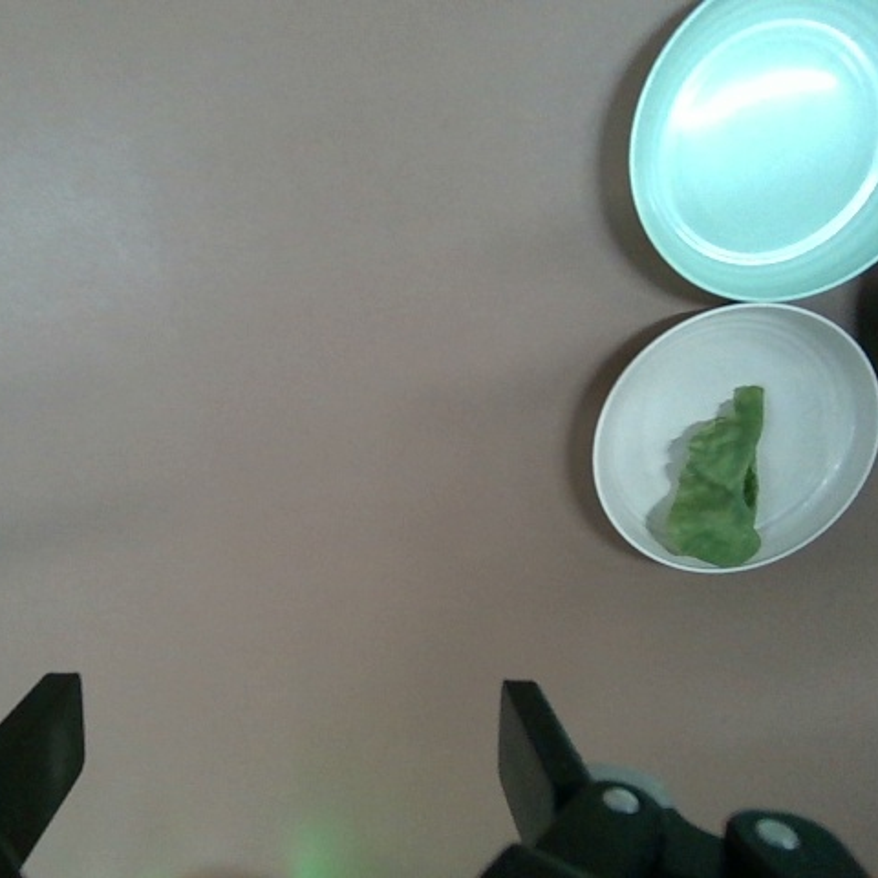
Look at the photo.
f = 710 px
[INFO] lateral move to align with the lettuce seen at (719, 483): right: 27 cm
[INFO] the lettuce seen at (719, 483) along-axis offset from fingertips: 33 cm
